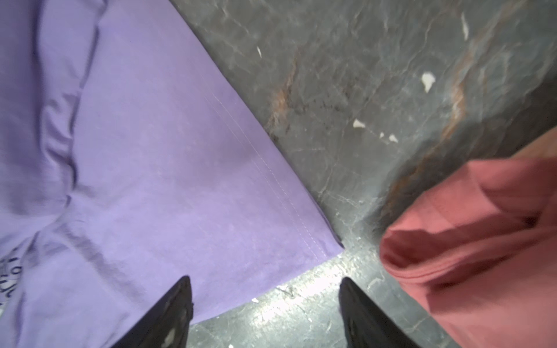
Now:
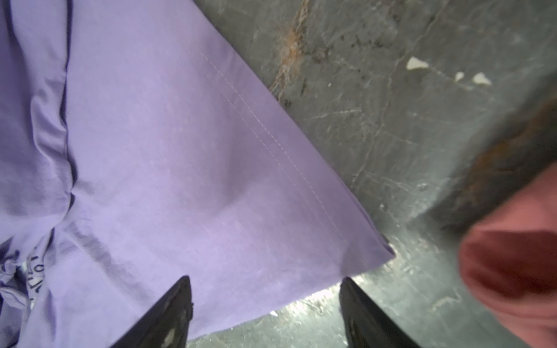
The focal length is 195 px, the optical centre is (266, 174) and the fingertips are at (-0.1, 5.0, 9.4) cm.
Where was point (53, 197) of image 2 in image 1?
[54, 199]
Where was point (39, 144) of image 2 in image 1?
[46, 149]
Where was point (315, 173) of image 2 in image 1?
[293, 190]
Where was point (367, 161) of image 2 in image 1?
[328, 183]
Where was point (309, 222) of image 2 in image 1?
[287, 225]
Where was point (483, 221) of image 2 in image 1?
[392, 224]
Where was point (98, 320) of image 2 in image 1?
[77, 321]
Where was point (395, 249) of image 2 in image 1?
[344, 244]
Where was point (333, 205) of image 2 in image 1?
[304, 212]
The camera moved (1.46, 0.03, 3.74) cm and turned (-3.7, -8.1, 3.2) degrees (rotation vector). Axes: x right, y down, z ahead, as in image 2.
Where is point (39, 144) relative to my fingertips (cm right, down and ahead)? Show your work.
Match in image 1: (46, 149)
Lens distortion: small
Corrected for the turn = (46, 149) rotated by (3.7, 8.1, -3.2) degrees = (98, 150)
Shift in x = 98 - 39 = 59 px
Pixels from centre = 98 - 266 = -168 px
Depth = (focal length * move right - pixels from centre * move ahead) / shift = (195 * 1.46 - (-168) * 3.74) / 59 = (284.7 - (-628.32)) / 59 = 913.02 / 59 = 15.5 cm
Right of the camera = (x - centre x) * depth / focal length = (39 - 266) * 15.5 / 195 = -18.0 cm
Down from the camera = (y - centre y) * depth / focal length = (144 - 174) * 15.5 / 195 = -2.4 cm
From the fingertips = (right, down, depth) - fingertips = (-18.0, -2.4, 15.5) - (-0.1, 5.0, 9.4) = (-17.9, -7.4, 6.1) cm
If I closed now, would that point be between the fingertips? no
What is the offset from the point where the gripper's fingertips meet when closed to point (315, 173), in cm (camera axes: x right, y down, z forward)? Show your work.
Match in image 1: (293, 190)
Lens distortion: small
Corrected for the turn = (293, 190) rotated by (3.7, 8.1, -3.2) degrees = (322, 175)
Shift in x = 322 - 315 = 7 px, too small to triangulate
Depth by eye ~ 10.6 cm
Right of the camera = (x - centre x) * depth / focal length = (315 - 266) * 10.6 / 195 = 2.7 cm
Down from the camera = (y - centre y) * depth / focal length = (173 - 174) * 10.6 / 195 = -0.1 cm
From the fingertips = (right, down, depth) - fingertips = (2.7, -0.1, 10.6) - (-0.1, 5.0, 9.4) = (2.8, -5.1, 1.2) cm
If I closed now, would that point be between the fingertips? no
